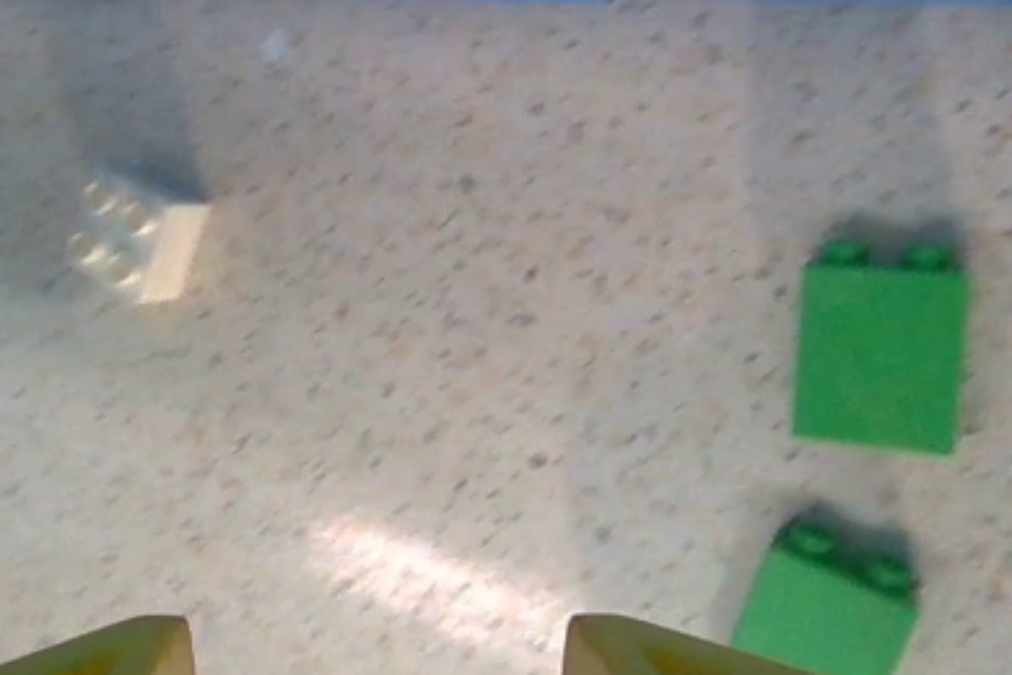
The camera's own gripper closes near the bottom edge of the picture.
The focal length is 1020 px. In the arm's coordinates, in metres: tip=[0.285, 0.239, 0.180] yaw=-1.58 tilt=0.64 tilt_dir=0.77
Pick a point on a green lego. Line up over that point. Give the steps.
Green lego: pixel (880, 331)
Spot straight below the gripper: (706, 419)
Gap right in the image: about 0.038 m
Gap up in the image: about 0.023 m
Image right, in the arm's axes = (cos(yaw), sin(yaw)) = (cos(-1.58), sin(-1.58)) = (-0.009, -1.000)
Image up, in the arm's axes = (-sin(yaw), cos(yaw)) = (1.000, -0.009)
Move = gap right * image right + gap up * image up = 0.038 * (-0.009, -1.000) + 0.023 * (1.000, -0.009) = (0.023, -0.038) m
New position = tip + move = (0.285, 0.239) + (0.023, -0.038) = (0.308, 0.201) m
Distance to move = sqrt(0.023^2 + (-0.038)^2) = 0.044 m
Lined up already (within 0.02 m)? 0.044 >= 0.02, so no
